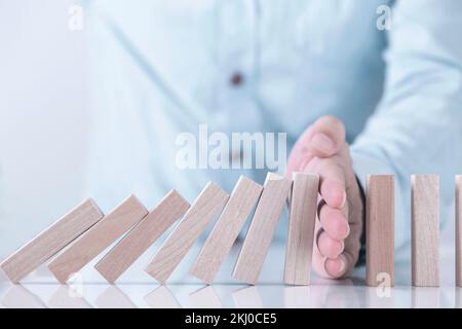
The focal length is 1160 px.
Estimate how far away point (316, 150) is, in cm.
84.4
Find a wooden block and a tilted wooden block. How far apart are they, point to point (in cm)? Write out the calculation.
Wooden block: at (262, 228), depth ≈ 76.8 cm
Tilted wooden block: at (301, 228), depth ≈ 77.0 cm
Offset in the image plane ≈ 2.6 cm
Depth offset = 77.0 - 76.8 = 0.2 cm
Total distance = √(offset in the image plane² + depth offset²) = √(2.6² + 0.2²) = 2.6 cm
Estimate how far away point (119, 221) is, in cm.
76.7
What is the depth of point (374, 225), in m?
0.769
